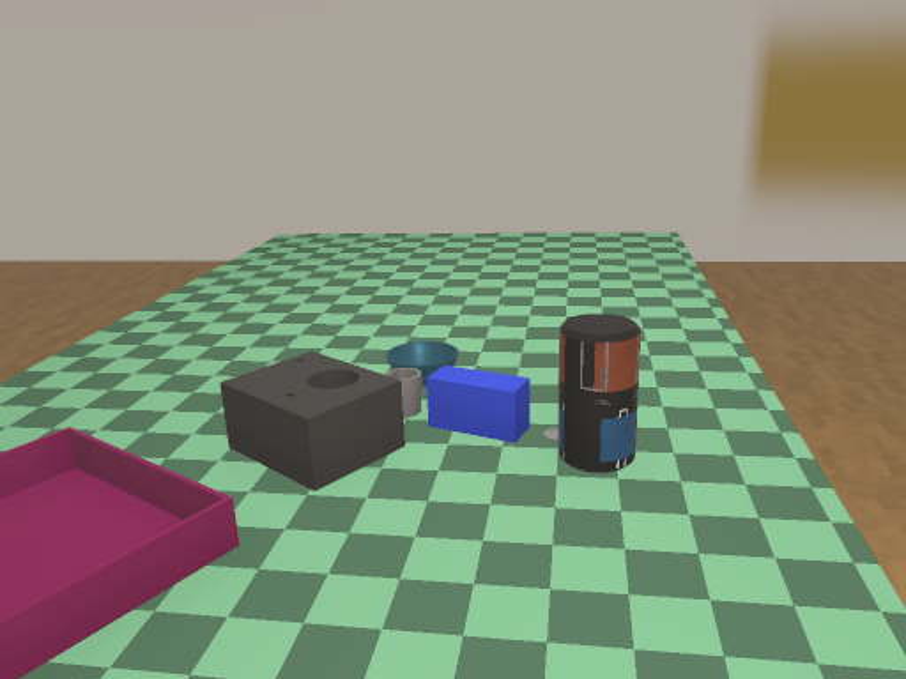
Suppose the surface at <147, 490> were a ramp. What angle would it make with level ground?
approximately 89°
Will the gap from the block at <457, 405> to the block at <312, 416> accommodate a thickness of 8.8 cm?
no
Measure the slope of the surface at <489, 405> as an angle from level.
approximately 90°
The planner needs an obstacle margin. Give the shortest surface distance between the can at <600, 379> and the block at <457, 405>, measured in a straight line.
approximately 4.2 cm
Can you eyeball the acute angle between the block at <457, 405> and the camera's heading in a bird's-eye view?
approximately 62°
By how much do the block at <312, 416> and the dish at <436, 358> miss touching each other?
approximately 9.0 cm
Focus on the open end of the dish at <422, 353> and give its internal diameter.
approximately 7.6 cm
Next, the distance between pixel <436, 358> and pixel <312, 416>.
approximately 28.7 cm
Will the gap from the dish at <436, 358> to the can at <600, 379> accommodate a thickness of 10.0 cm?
yes
